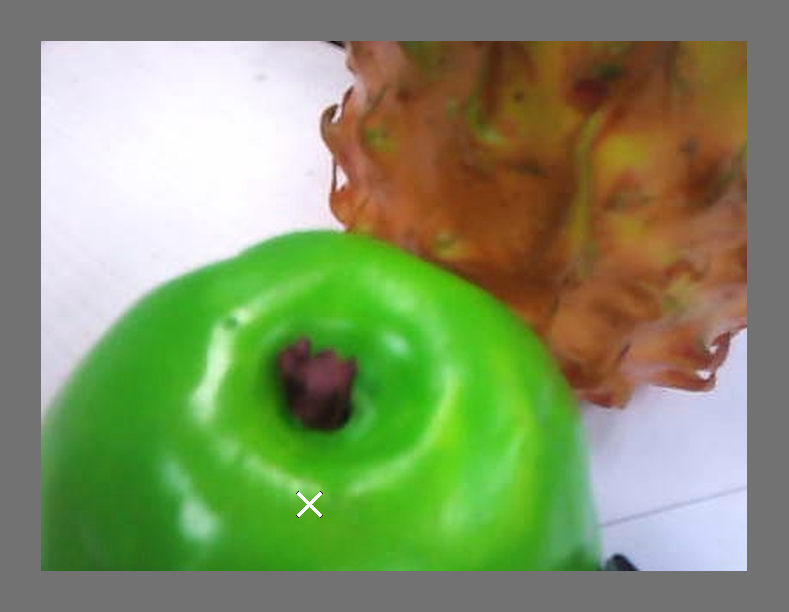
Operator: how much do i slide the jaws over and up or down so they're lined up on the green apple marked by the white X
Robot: Right 0.1 in, up 0.9 in.
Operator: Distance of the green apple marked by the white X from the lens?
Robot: Roughly 3.0 in.
